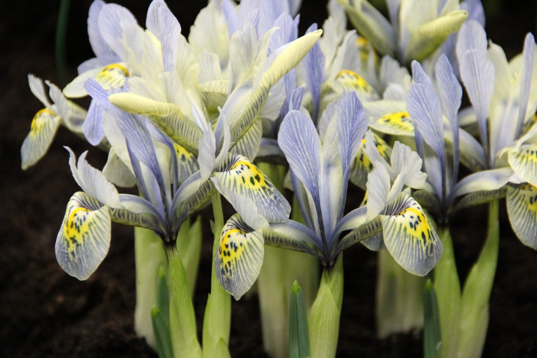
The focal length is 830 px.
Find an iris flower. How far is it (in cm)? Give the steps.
Pixel: (329, 202)
Edges: (216, 248), (419, 171)
Apparent size = √((419 - 216)² + (248 - 171)²) = 217 px
Real size ≈ 6.3 cm
Depth = focal length × real size / apparent size = 830 × 6.3 / 217 = 24.1 cm
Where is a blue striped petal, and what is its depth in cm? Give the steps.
Pixel: (426, 110)
Edges: (413, 61), (443, 163)
Apparent size = √((443 - 413)² + (163 - 61)²) = 106 px
Real size ≈ 3.3 cm
Depth = focal length × real size / apparent size = 830 × 3.3 / 106 = 25.8 cm
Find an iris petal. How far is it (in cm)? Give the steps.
Pixel: (83, 236)
Edges: (77, 277), (88, 196)
Apparent size = √((88 - 77)² + (277 - 196)²) = 82 px
Real size ≈ 2.3 cm
Depth = focal length × real size / apparent size = 830 × 2.3 / 82 = 23.3 cm
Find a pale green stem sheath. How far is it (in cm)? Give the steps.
Pixel: (147, 279)
Edges: (147, 343), (148, 229)
Apparent size = √((148 - 147)² + (343 - 229)²) = 114 px
Real size ≈ 4.1 cm
Depth = focal length × real size / apparent size = 830 × 4.1 / 114 = 29.9 cm
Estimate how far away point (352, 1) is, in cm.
32.0
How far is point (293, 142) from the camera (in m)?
0.239
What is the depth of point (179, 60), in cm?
23.5
